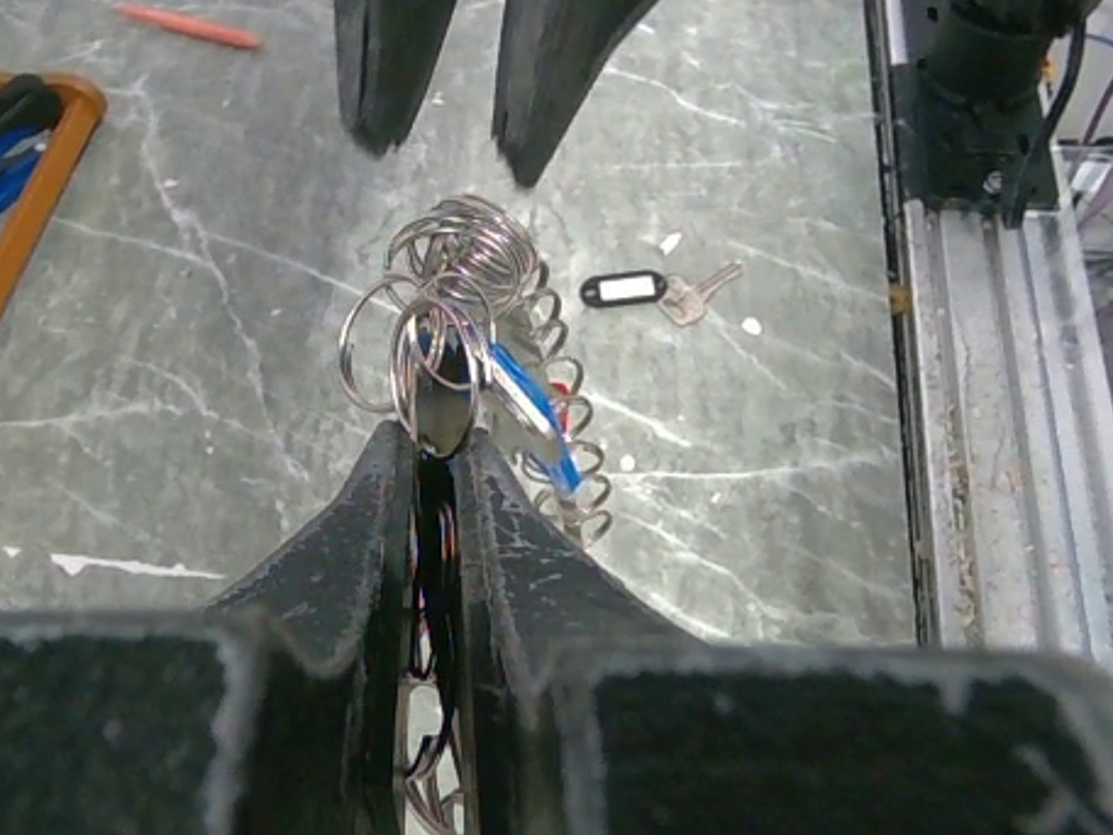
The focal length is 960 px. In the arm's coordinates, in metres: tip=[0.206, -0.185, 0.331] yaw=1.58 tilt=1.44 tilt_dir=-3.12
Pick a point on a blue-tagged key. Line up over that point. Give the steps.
Blue-tagged key: pixel (530, 426)
Spot straight below the gripper: (457, 451)
Gap right in the image ≈ 0.011 m
Gap up in the image ≈ 0.003 m
Image right, in the arm's axes = (cos(yaw), sin(yaw)) = (cos(1.58), sin(1.58)) = (-0.009, 1.000)
Image up, in the arm's axes = (-sin(yaw), cos(yaw)) = (-1.000, -0.009)
Move = gap right × image right + gap up × image up = 0.011 × (-0.009, 1.000) + 0.003 × (-1.000, -0.009) = (-0.003, 0.011) m
Target = tip + move = (0.206, -0.185) + (-0.003, 0.011) = (0.203, -0.174) m
Distance to move = √((-0.003)² + 0.011²) = 0.011 m
Already lined up (within 0.02 m)? 0.011 < 0.02, so yes
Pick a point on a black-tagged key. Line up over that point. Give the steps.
Black-tagged key: pixel (628, 291)
Spot straight below the gripper: (457, 451)
Gap right in the image ≈ 0.046 m
Gap up in the image ≈ 0.249 m
Image right, in the arm's axes = (cos(yaw), sin(yaw)) = (cos(1.58), sin(1.58)) = (-0.009, 1.000)
Image up, in the arm's axes = (-sin(yaw), cos(yaw)) = (-1.000, -0.009)
Move = gap right × image right + gap up × image up = 0.046 × (-0.009, 1.000) + 0.249 × (-1.000, -0.009) = (-0.249, 0.044) m
Target = tip + move = (0.206, -0.185) + (-0.249, 0.044) = (-0.043, -0.141) m
Distance to move = √((-0.249)² + 0.044²) = 0.253 m
Already lined up (within 0.02 m)? 0.253 ≥ 0.02, so no
